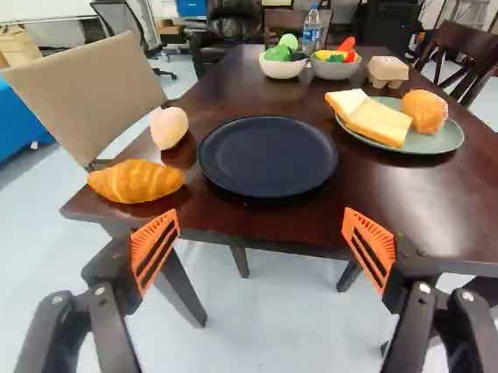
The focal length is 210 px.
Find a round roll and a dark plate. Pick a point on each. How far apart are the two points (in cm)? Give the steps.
Round roll: at (425, 111), depth ~ 43.0 cm
Dark plate: at (268, 154), depth ~ 39.5 cm
Offset across the image ~ 34.0 cm
Depth offset = 43.0 - 39.5 = 3.5 cm
Distance = sqrt(offset across the image**2 + depth offset**2) = sqrt(34.0**2 + 3.5**2) = 34.2 cm
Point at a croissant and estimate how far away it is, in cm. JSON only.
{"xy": [135, 182], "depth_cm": 29.6}
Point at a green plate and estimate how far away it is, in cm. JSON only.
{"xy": [442, 138], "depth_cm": 42.4}
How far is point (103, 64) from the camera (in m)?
0.602
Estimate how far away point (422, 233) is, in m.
0.270
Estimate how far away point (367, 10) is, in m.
2.722
